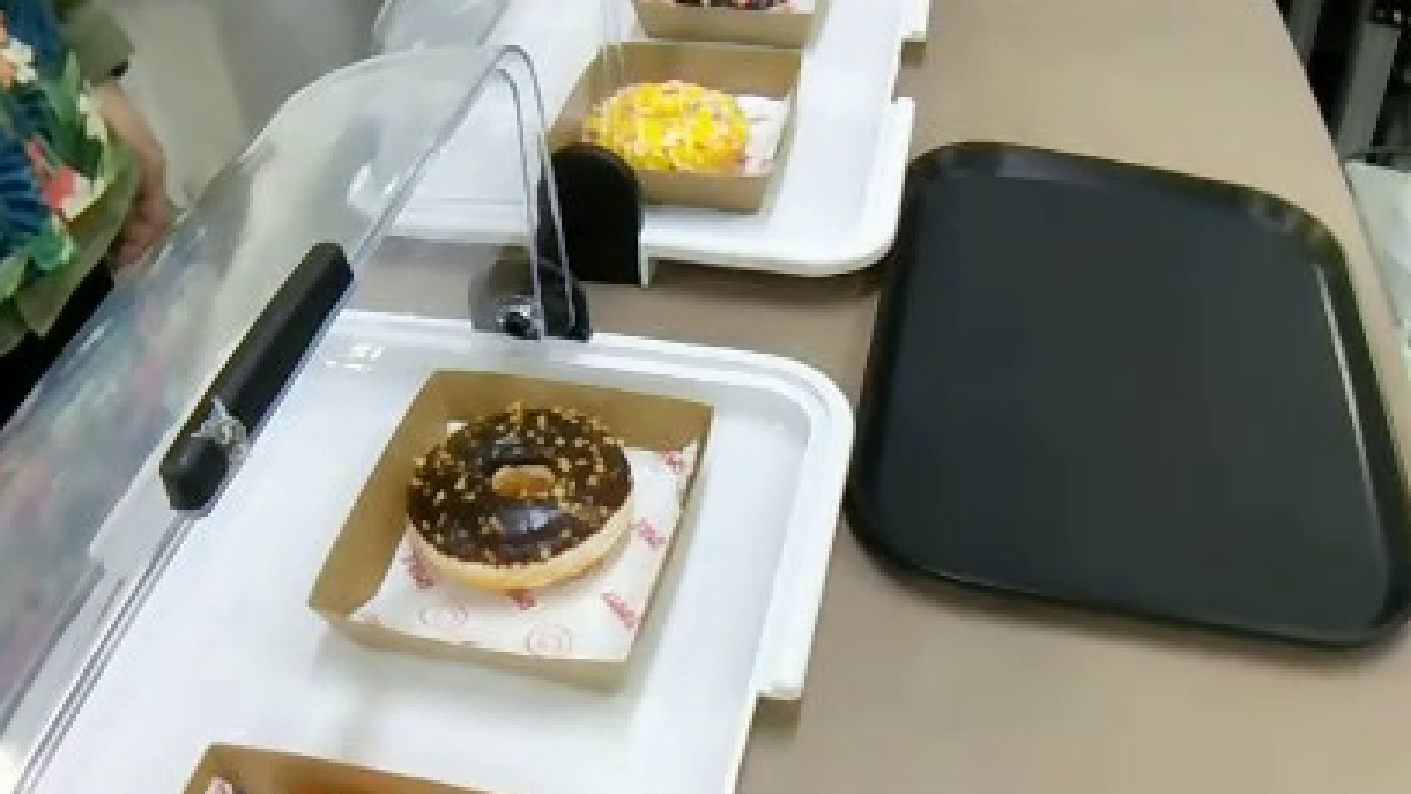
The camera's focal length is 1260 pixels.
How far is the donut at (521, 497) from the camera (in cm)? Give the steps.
Actual size ~ 9.0 cm
Edge pixels: (420, 541), (626, 459)
Size in pixels = sqrt((626 - 420)**2 + (541 - 459)**2) = 222 px
Depth = focal length * actual size / size in pixels = 1260 * 9.0 / 222 = 51.1 cm
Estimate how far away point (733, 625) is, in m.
0.489
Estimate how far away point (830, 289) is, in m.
0.633
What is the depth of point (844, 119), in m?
0.735
